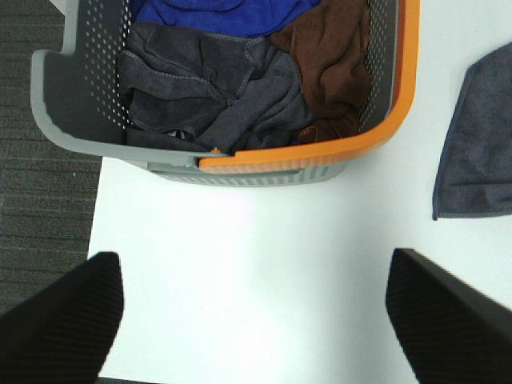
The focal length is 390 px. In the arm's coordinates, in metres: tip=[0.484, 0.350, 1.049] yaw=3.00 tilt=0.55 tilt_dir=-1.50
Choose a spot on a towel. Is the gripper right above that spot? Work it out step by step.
Towel: at (480, 153)
Where the gripper would land: (284, 254)
Gap right in the picture ≈ 0.211 m
Gap up in the picture ≈ 0.113 m
Picture right, in the arm's axes = (cos(yaw), sin(yaw)) = (cos(3.00), sin(3.00)) = (-0.990, 0.141)
Picture up, in the arm's axes = (-sin(yaw), cos(yaw)) = (-0.141, -0.990)
Move = gap right × picture right + gap up × picture up = 0.211 × (-0.990, 0.141) + 0.113 × (-0.141, -0.990) = (-0.225, -0.082) m
Goal = tip + move = (0.484, 0.350) + (-0.225, -0.082) = (0.259, 0.268) m
Length of the move = √((-0.225)² + (-0.082)²) = 0.239 m
Lined up (within 0.02 m)? 0.239 ≥ 0.02, so no
